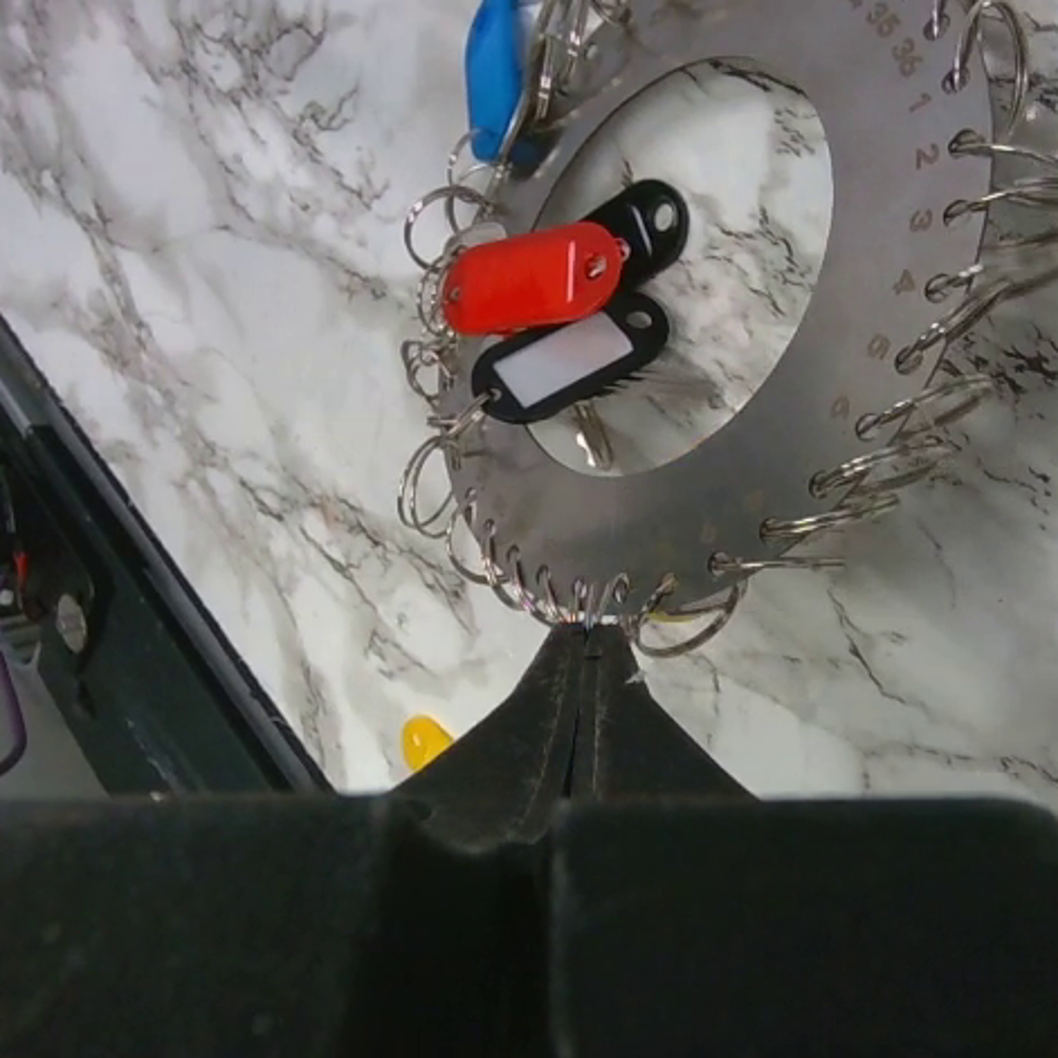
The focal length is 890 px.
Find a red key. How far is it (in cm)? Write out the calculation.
Position in the image: (553, 275)
Edge pixels: (523, 237), (543, 324)
Apparent span = √((543 - 523)² + (324 - 237)²) = 89 px
True span ≈ 2.0 cm
Depth = focal length · true span / apparent span = 890 · 2.0 / 89 = 20.0 cm
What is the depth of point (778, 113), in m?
0.186
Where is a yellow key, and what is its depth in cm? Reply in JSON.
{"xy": [418, 740], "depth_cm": 29.2}
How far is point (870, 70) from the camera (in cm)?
15.8
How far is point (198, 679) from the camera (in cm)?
38.4
